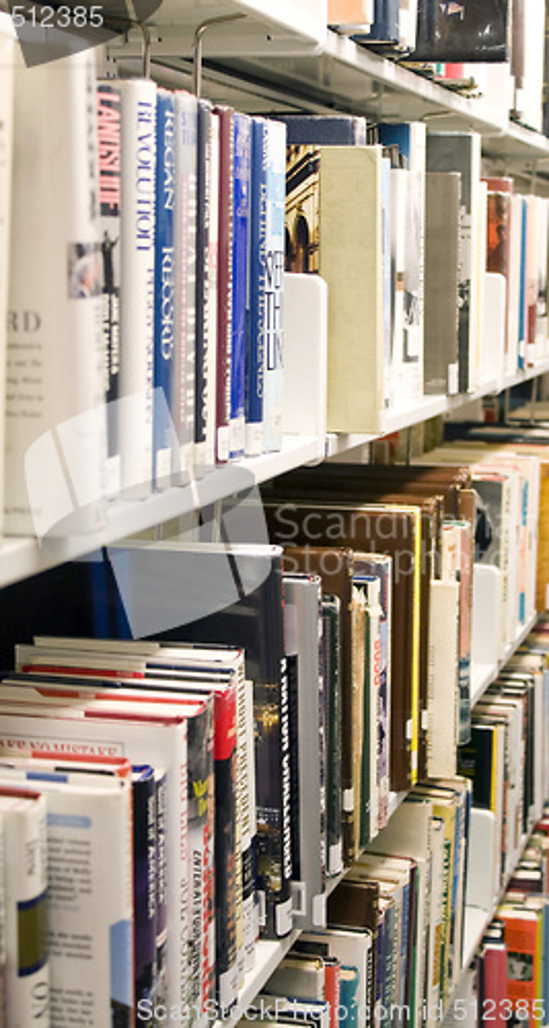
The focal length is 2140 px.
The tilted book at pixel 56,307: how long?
0.25 metres

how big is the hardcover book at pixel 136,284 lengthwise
0.24 metres

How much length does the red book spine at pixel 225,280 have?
0.23 metres

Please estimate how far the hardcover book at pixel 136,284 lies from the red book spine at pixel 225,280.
0.15 metres

